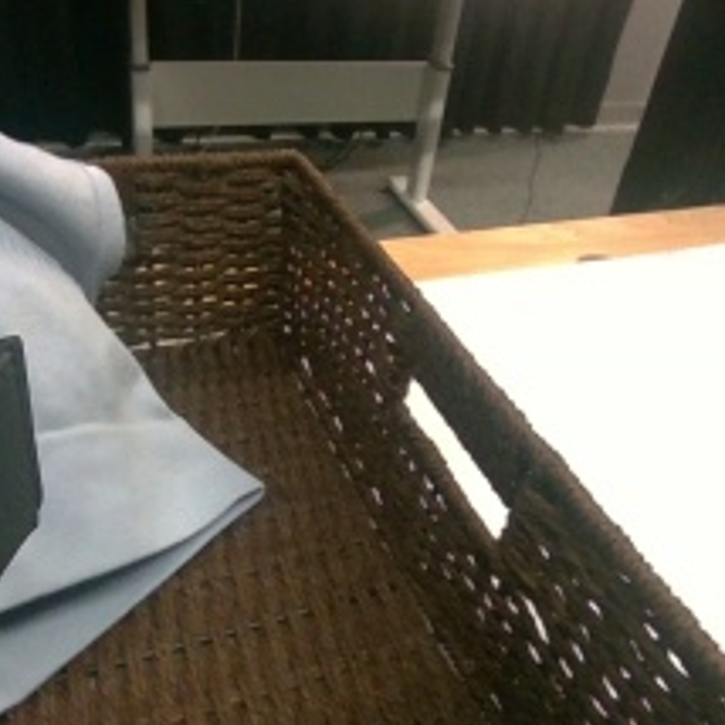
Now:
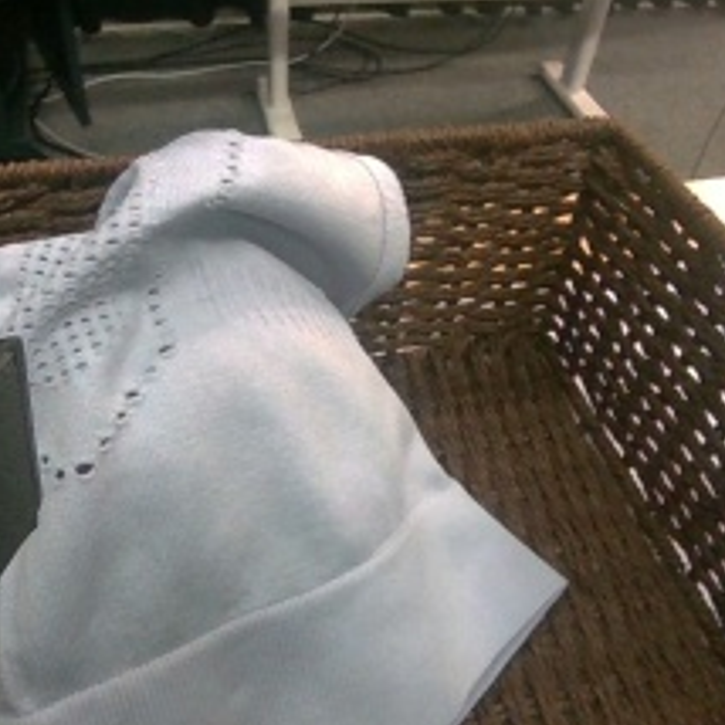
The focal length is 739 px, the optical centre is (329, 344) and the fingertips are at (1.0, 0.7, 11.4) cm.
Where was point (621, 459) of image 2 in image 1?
[328, 410]
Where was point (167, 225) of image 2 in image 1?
out of view
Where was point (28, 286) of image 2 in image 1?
out of view
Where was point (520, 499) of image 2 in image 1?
[242, 439]
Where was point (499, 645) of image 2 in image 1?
[201, 523]
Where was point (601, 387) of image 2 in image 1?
[316, 360]
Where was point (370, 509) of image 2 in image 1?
[70, 393]
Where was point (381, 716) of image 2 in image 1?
[71, 537]
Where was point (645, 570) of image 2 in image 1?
[334, 482]
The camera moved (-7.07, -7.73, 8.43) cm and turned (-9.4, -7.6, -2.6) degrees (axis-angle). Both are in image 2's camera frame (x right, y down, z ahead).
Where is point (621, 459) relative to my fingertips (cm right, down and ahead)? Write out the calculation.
In image 1: (328, 410)
Lens distortion: small
Without the rotation = (328, 410) rotated by (9.4, 7.6, 2.6) degrees = (426, 291)
Parallax in x = 426 - 621 = -195 px
Pixels from centre = 426 - 329 = 97 px
Depth = (focal length · move right - pixels from centre · move ahead) / parallax = (739 · (-7.07) - 97 · 8.43) / (-195) = (-5224.73 - 817.71) / (-195) = -6042.44 / (-195) = 31.0 cm
Right of the camera = (x - centre x) · depth / focal length = (621 - 329) · 31.0 / 739 = 12.2 cm
Down from the camera = (y - centre y) · depth / focal length = (459 - 344) · 31.0 / 739 = 4.8 cm
Offset = (right, down, depth) - fingertips = (12.2, 4.8, 31.0) - (1.0, 0.7, 11.4) = (11.2, 4.1, 19.6) cm
Between the fingers? no
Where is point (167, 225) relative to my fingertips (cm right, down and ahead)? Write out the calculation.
In image 1: out of view, so can't triangulate
Depth ≈ 16.0 cm
Right of the camera = (x - centre x) · depth / focal length = (167 - 329) · 16.0 / 739 = -3.5 cm
Down from the camera = (y - centre y) · depth / focal length = (225 - 344) · 16.0 / 739 = -2.6 cm
Offset = (right, down, depth) - fingertips = (-3.5, -2.6, 16.0) - (1.0, 0.7, 11.4) = (-4.5, -3.3, 4.6) cm
Between the fingers? no
